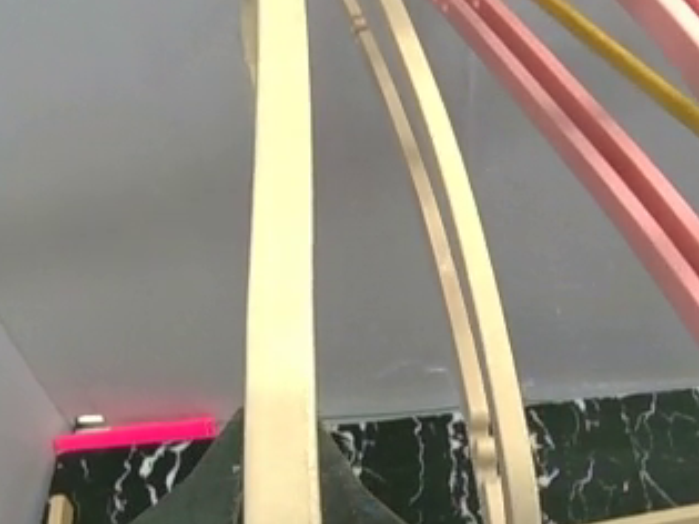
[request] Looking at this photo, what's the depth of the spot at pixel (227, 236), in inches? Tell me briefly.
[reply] 26.3 inches.
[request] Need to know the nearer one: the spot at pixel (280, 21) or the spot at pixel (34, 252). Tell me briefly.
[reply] Should be the spot at pixel (280, 21).
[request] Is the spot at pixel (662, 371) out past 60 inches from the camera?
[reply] No.
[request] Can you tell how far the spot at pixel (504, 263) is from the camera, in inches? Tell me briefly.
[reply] I'd estimate 27.0 inches.
